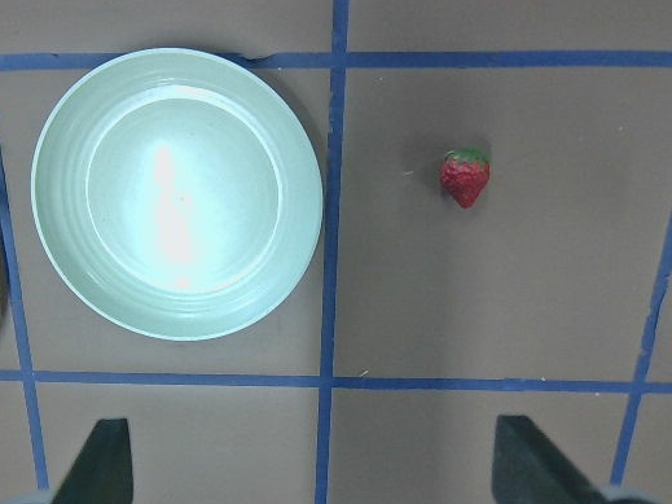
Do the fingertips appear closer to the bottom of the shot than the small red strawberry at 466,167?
Yes.
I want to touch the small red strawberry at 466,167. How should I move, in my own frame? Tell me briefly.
The small red strawberry at 466,167 is 4.4 inches right, 2.5 inches up and 10.1 inches forward.
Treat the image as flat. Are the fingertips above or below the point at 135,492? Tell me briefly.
The fingertips appear above the point at 135,492 in the image.
